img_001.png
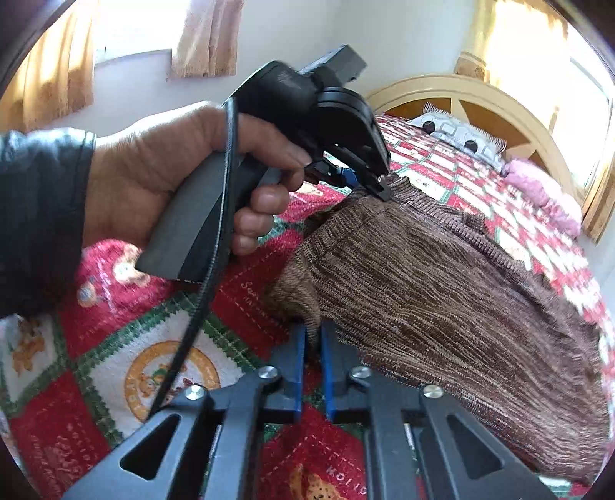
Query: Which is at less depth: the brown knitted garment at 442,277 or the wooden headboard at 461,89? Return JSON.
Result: {"value": "brown knitted garment"}
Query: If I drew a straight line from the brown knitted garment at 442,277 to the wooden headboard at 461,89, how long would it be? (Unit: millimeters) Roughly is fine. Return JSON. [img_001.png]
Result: {"value_mm": 1649}
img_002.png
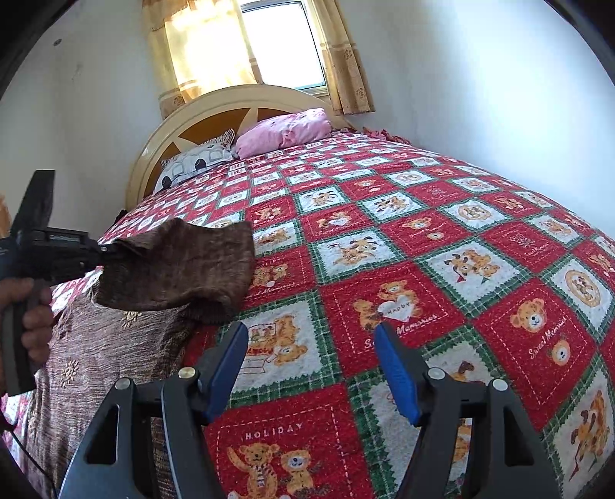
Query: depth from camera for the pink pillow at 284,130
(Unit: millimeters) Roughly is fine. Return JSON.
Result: {"value_mm": 1128}
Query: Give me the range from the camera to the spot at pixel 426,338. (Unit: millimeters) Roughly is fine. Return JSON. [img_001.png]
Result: {"value_mm": 122}
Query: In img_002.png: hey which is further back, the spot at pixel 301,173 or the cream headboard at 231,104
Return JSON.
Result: {"value": "cream headboard at 231,104"}
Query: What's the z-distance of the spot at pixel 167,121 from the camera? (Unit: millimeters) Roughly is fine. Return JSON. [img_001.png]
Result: {"value_mm": 88}
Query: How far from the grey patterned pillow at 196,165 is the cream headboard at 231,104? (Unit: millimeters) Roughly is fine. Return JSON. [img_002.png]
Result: {"value_mm": 531}
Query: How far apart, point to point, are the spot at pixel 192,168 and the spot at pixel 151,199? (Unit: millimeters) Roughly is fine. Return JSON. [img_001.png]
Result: {"value_mm": 28}
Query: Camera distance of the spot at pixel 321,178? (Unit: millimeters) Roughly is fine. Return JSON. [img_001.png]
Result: {"value_mm": 219}
